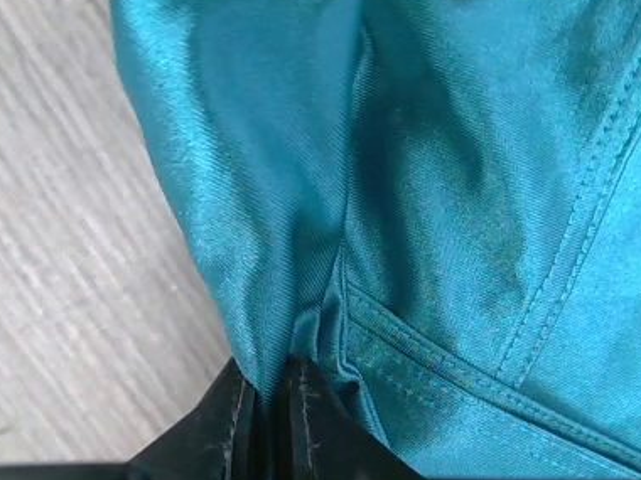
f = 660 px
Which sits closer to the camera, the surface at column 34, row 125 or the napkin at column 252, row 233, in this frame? napkin at column 252, row 233
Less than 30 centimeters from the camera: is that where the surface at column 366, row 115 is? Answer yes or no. yes
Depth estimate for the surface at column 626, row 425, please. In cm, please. 16.0
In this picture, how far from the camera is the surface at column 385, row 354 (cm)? 15.2
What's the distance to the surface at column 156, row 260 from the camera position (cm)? 15.1
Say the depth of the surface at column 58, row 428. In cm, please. 15.4
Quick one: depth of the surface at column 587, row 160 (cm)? 14.9
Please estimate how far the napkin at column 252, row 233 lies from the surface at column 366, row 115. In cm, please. 4.2
